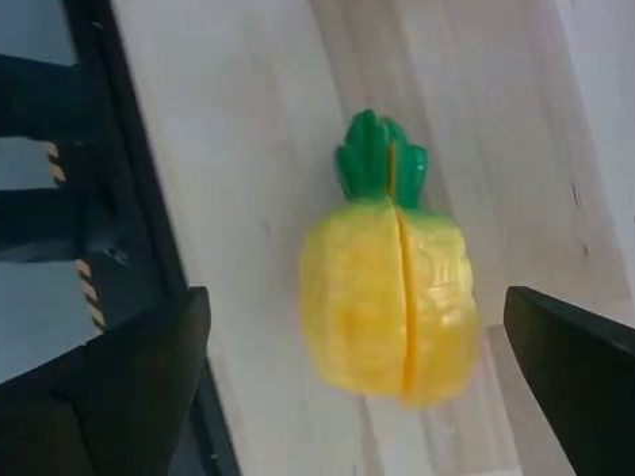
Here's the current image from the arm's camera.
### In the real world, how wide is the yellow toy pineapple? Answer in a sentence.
The breadth of the yellow toy pineapple is about 46 millimeters.

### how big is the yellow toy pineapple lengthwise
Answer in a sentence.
In the real world, the longest dimension of the yellow toy pineapple is about 80 millimeters.

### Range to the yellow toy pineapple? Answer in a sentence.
The camera is separated from the yellow toy pineapple by 112 millimeters.

